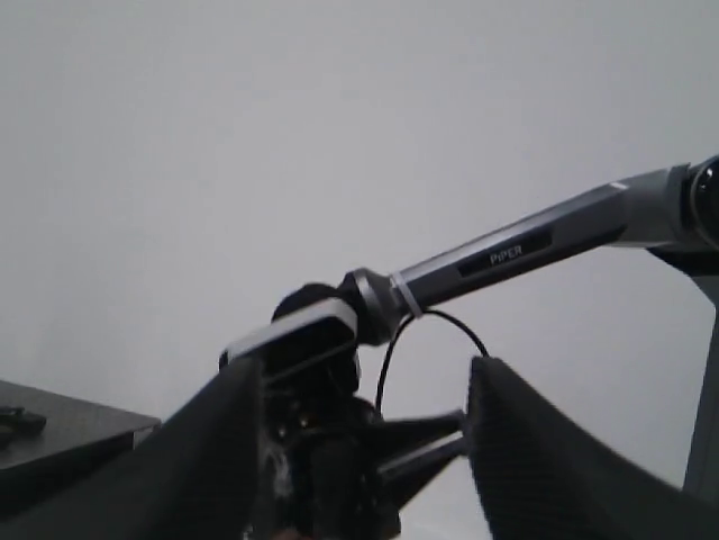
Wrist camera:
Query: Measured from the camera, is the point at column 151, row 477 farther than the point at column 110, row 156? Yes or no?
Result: no
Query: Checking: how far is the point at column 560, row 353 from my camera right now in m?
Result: 0.70
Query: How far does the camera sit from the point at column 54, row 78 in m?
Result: 1.07
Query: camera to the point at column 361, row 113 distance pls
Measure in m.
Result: 0.84
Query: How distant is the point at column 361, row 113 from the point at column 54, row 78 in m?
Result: 0.64
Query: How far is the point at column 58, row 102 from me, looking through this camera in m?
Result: 1.06
